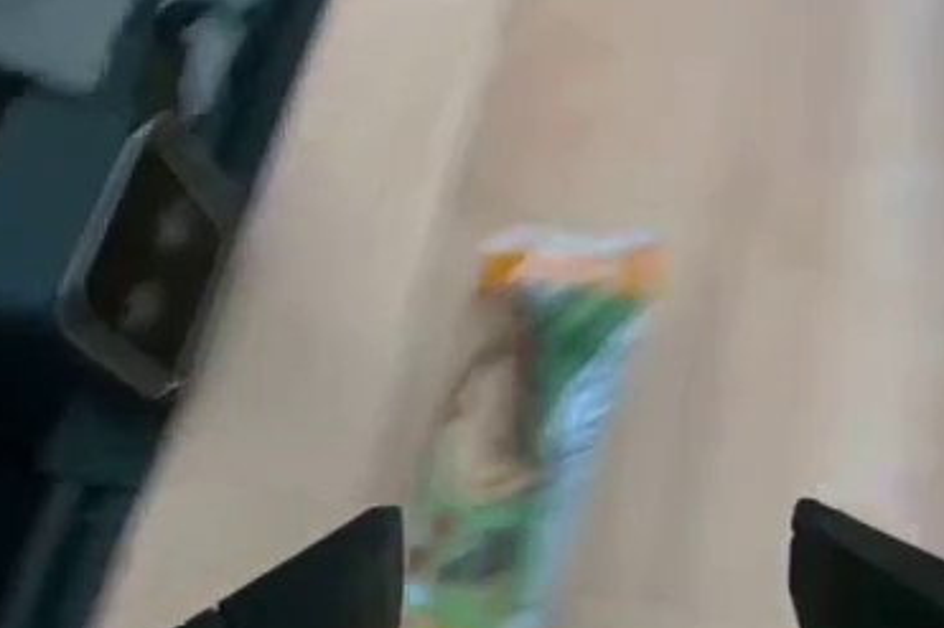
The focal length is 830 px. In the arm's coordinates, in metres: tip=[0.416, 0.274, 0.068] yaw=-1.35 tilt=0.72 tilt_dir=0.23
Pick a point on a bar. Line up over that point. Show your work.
Bar: at (512, 471)
Going straight down, the gripper lands at: (565, 598)
Error right in the image ≈ -0.011 m
Error up in the image ≈ 0.020 m
Image right, in the arm's axes = (cos(yaw), sin(yaw)) = (cos(-1.35), sin(-1.35)) = (0.219, -0.976)
Image up, in the arm's axes = (-sin(yaw), cos(yaw)) = (0.976, 0.219)
Move = error right × image right + error up × image up = -0.011 × (0.219, -0.976) + 0.020 × (0.976, 0.219) = (0.017, 0.015) m
New position = tip + move = (0.416, 0.274) + (0.017, 0.015) = (0.433, 0.289) m
Distance to move = √(0.017² + 0.015²) = 0.023 m
Lined up to begin with (within 0.02 m)? 0.023 ≥ 0.02, so no
